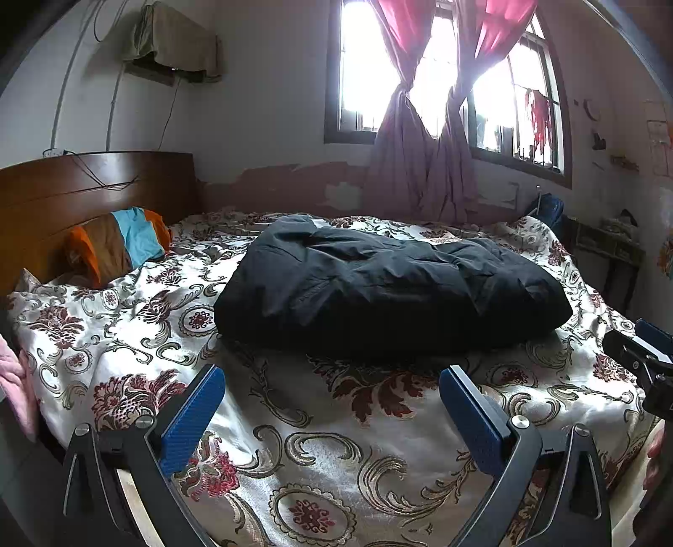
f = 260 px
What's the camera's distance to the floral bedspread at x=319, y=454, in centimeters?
around 21.7 cm
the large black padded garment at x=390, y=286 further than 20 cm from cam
yes
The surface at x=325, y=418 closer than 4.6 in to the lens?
no
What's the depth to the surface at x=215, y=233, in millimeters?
around 1240 mm
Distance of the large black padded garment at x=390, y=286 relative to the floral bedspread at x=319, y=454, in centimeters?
around 20.7 cm
